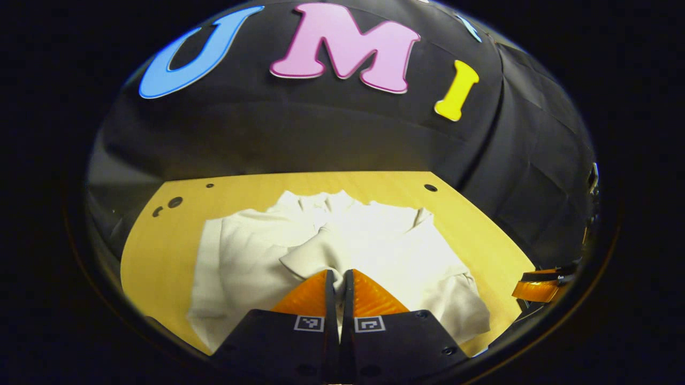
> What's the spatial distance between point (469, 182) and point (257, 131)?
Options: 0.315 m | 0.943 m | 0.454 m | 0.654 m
0.943 m
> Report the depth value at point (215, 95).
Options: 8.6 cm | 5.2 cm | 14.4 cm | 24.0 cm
24.0 cm
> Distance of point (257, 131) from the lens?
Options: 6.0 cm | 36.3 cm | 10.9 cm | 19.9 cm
36.3 cm
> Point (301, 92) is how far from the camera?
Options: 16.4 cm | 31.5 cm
31.5 cm
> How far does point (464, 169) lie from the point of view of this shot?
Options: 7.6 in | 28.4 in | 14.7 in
28.4 in
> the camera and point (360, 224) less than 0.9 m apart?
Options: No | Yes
Yes
